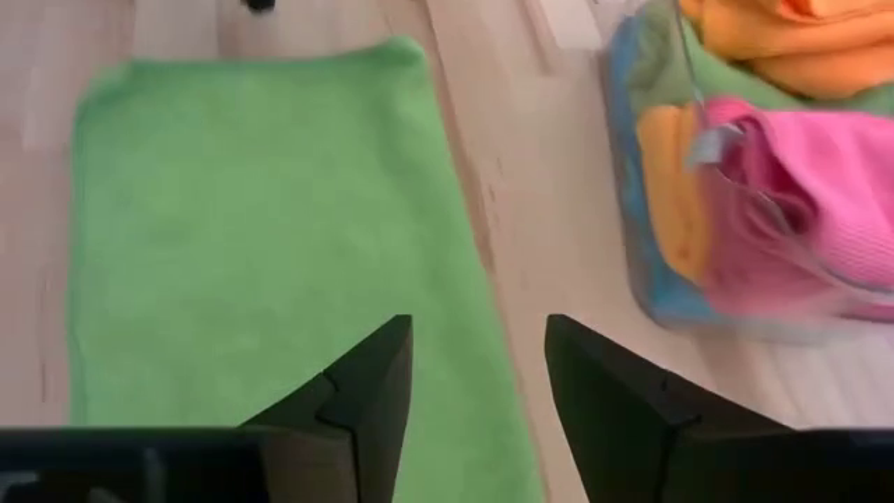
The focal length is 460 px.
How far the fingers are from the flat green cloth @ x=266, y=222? 0.166 m
